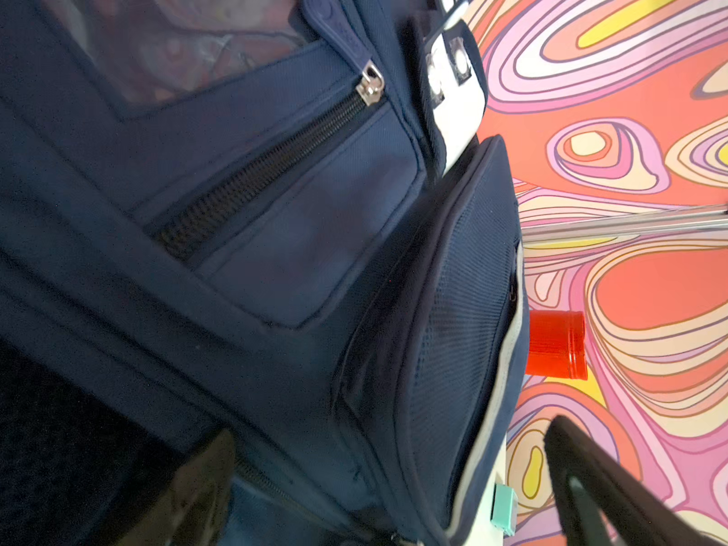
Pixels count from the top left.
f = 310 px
Q1. If this picture were projected onto a screen, which side would the zip teeth seen at 195,224 be on for the audience in front: right or left?
A1. Left

Q2. Should a person facing the camera turn left to look at the navy backpack seen at 229,217?
A2. No

